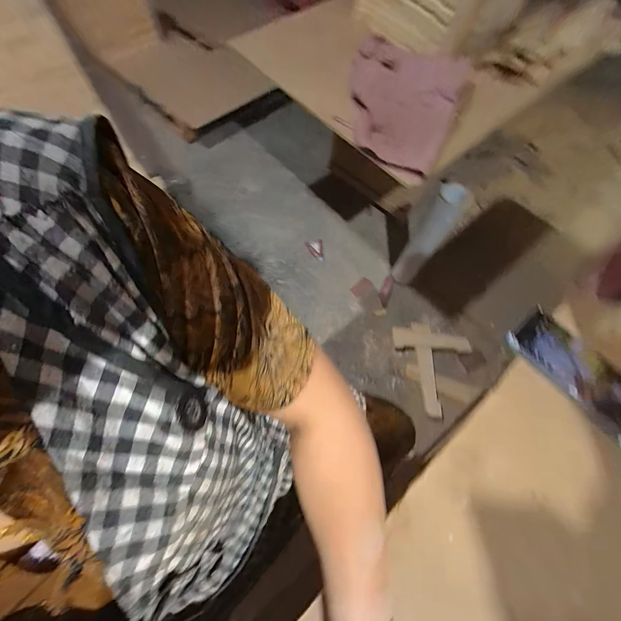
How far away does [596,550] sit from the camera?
0.921 ft

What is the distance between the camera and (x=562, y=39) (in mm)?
800

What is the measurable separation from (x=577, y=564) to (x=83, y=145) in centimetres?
51.2

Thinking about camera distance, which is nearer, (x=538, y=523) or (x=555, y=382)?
(x=538, y=523)

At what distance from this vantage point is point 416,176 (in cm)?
69.1

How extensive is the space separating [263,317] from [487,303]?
4.170 ft

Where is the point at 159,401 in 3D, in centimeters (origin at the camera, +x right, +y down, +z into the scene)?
(-8.0, 4.8, 15.1)

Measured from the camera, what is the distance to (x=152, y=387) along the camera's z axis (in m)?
0.15

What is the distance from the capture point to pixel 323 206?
1474 mm

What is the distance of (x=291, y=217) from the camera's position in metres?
1.52

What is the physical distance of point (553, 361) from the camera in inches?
14.62

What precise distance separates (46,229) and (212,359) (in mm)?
101

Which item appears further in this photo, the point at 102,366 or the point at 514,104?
the point at 514,104

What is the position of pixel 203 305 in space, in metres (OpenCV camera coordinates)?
(-0.063, -0.003, 0.169)

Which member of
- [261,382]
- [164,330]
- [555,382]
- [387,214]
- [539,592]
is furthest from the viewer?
[387,214]

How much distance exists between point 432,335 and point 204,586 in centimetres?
104.2

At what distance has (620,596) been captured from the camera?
264 mm

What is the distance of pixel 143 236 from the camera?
0.14m

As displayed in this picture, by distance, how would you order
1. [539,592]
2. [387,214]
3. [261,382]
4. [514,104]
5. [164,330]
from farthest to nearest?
[387,214] > [514,104] > [539,592] > [261,382] > [164,330]

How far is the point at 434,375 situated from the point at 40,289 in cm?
116.3

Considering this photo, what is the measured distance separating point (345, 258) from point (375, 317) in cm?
34.0

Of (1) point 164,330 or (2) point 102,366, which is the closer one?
(2) point 102,366

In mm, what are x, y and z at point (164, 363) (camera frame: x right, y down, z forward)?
(-81, 29, 158)
